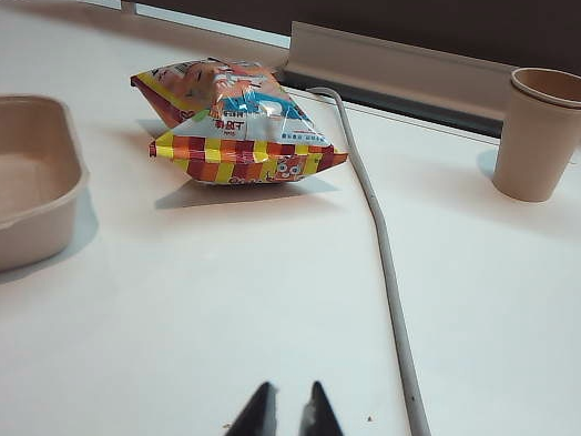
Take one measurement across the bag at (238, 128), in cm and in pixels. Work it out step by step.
True size: about 9.7 cm
Edge pixels: (238, 61), (238, 183)
Size in the image = 183 - 61 = 122 px
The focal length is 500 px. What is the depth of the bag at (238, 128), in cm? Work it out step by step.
Distance from the camera = focal length * true size / size in the image = 500 * 9.7 / 122 = 39.8 cm
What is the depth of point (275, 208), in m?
0.398
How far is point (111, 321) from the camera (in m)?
0.286
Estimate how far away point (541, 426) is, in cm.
25.6
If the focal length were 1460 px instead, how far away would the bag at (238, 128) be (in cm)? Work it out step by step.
Distance from the camera = focal length * true size / size in the image = 1460 * 9.7 / 122 = 116.1 cm
